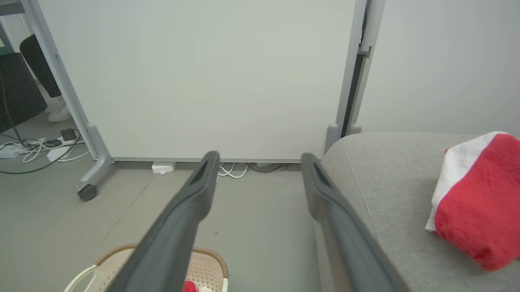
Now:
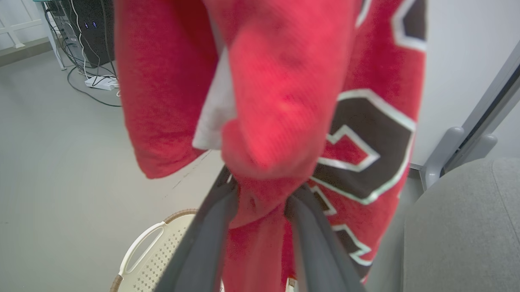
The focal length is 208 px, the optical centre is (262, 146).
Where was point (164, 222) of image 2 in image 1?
[95, 265]
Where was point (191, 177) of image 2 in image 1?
[122, 223]
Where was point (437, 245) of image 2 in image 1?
hidden
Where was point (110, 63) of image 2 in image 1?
[13, 129]
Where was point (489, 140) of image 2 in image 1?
[356, 128]
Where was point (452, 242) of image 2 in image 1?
hidden
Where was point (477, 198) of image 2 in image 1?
[335, 164]
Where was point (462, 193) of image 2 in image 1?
[328, 164]
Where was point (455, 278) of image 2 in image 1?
hidden
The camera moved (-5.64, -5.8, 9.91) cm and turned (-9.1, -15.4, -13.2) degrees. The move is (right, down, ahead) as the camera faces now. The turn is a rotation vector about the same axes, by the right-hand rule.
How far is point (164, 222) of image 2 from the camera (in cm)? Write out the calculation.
Same point in image 1: (95, 265)
Lens distortion: too large to triangulate
Depth ≈ 42.6 cm
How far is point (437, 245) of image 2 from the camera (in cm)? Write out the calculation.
Same point in image 1: hidden, so can't triangulate
Depth ≈ 31.5 cm
